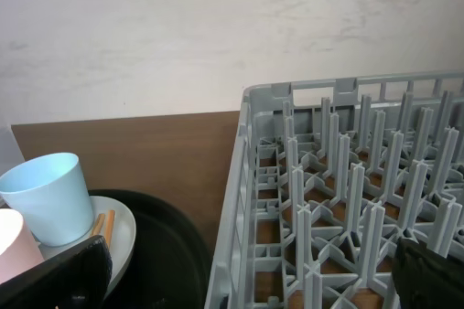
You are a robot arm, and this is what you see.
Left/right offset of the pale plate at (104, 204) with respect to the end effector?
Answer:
Left by 17.6cm
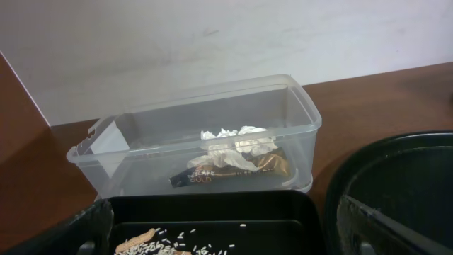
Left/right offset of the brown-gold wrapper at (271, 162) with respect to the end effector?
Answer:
Right by 5.9cm
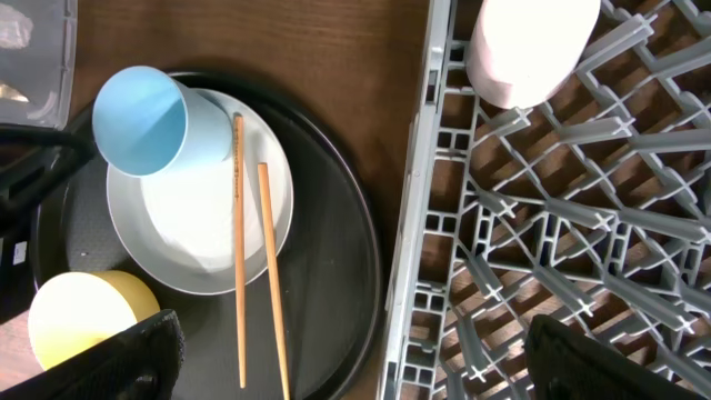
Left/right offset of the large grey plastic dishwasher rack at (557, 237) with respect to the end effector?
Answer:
Right by 15.7cm
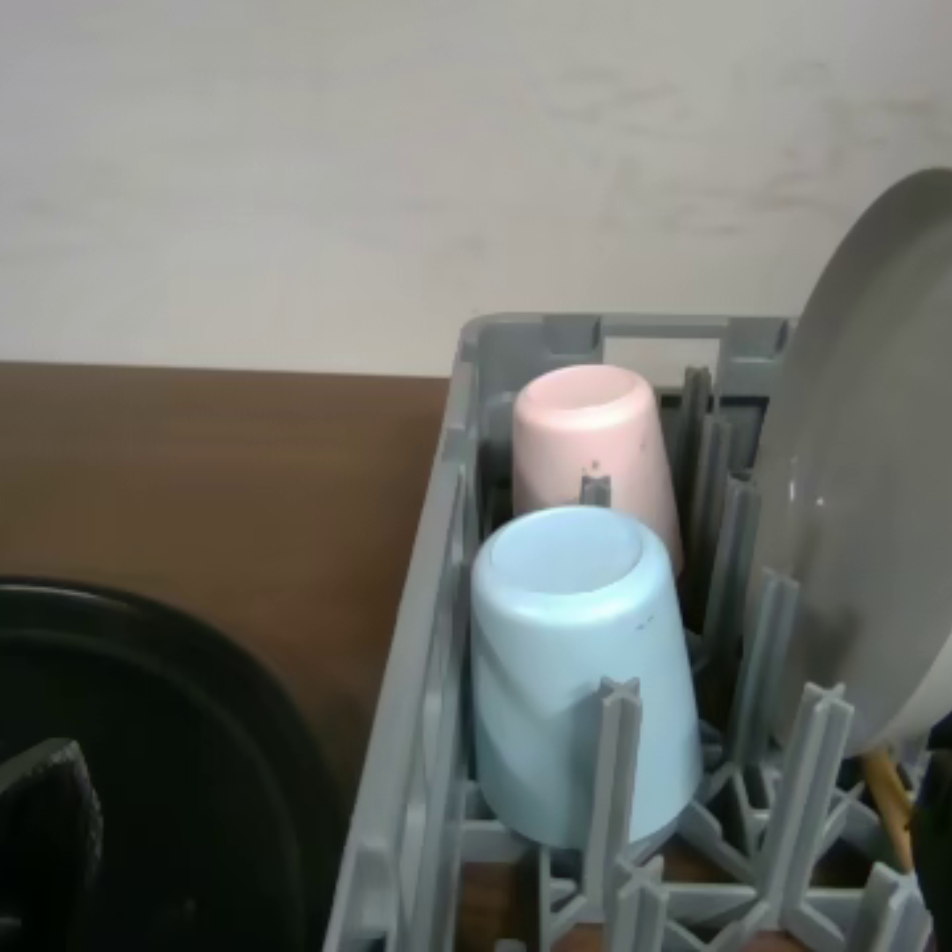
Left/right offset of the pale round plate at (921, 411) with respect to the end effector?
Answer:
Right by 13.2cm
